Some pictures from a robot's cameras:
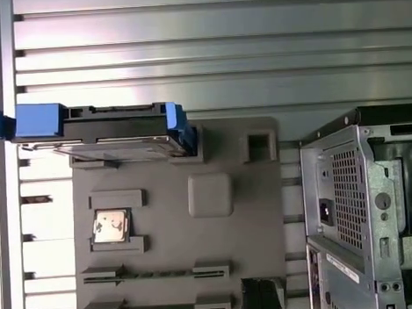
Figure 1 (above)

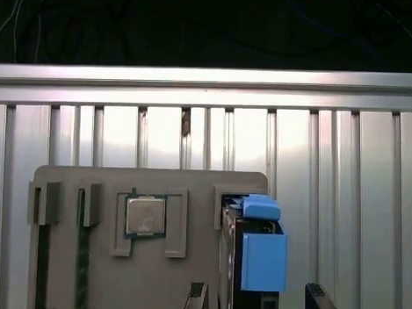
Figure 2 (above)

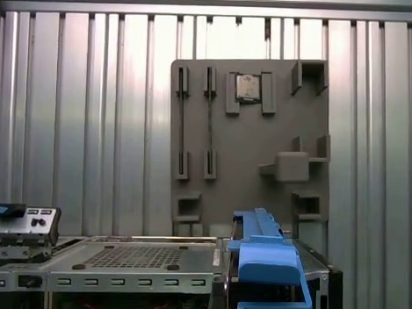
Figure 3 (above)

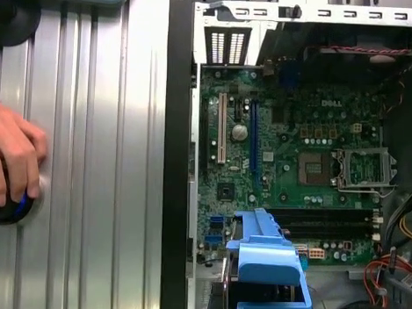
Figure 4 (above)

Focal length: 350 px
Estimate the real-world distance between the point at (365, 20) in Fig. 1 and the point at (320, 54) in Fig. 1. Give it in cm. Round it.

6 centimeters.

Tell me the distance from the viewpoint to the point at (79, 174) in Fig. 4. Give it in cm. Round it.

45 centimeters.

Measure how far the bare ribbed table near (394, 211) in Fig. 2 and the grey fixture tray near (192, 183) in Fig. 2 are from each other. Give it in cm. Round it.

19 centimeters.

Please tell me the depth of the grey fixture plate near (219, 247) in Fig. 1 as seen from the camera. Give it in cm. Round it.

36 centimeters.

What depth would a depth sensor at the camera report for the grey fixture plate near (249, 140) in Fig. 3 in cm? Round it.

45 centimeters.

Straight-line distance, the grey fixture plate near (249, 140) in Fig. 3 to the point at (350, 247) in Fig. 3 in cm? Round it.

20 centimeters.

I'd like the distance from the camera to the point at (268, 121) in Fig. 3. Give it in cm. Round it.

45 centimeters.

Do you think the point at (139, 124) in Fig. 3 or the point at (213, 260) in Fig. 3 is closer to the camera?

The point at (213, 260) in Fig. 3.

